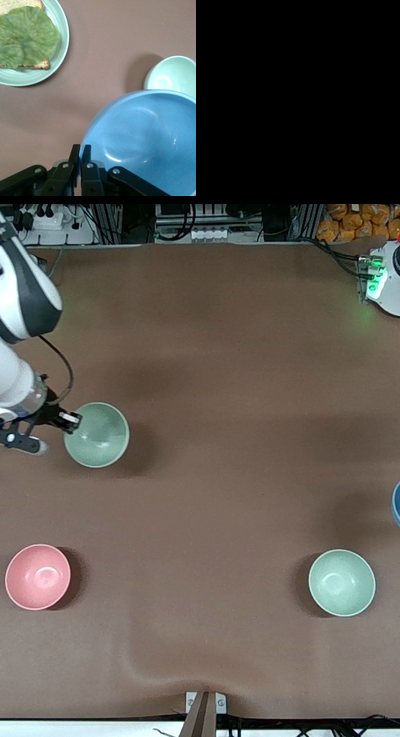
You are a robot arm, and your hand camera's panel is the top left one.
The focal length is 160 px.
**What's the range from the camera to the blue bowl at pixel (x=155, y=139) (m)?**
0.19 metres

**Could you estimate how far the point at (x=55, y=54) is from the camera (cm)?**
32 centimetres

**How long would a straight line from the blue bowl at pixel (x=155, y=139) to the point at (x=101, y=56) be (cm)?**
23 centimetres

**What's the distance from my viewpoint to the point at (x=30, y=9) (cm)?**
28 centimetres

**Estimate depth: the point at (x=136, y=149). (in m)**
0.20 metres

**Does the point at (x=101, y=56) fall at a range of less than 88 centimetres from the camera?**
Yes

